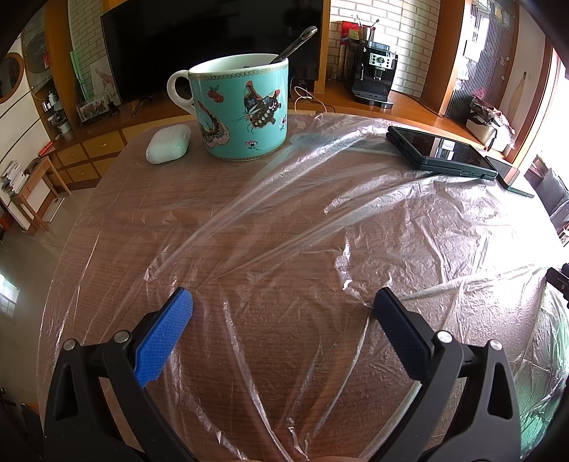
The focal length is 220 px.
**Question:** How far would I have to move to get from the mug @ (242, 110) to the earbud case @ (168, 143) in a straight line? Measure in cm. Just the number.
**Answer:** 8.7

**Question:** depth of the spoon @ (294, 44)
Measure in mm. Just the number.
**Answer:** 114

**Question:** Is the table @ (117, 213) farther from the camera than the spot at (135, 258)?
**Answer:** yes

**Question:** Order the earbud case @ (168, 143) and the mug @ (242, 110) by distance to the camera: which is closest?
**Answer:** mug

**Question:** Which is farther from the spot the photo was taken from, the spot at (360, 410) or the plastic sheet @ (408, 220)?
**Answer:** plastic sheet @ (408, 220)

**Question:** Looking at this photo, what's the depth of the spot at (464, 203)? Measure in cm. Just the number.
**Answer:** 15.7

